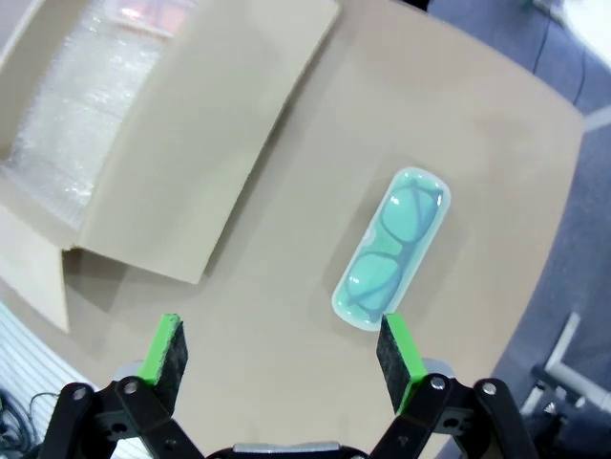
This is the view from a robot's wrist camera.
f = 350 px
I'd like the distance from the camera to the surface at (17,237). Answer in a sentence.

Its depth is about 26.4cm.

How far is the case at (391,249) from me, looking through this camera? Tell me briefly.

Approximately 31.3cm.

What distance separates the surface at (9,202) from the camera? Tell me briefly.

26.5cm.

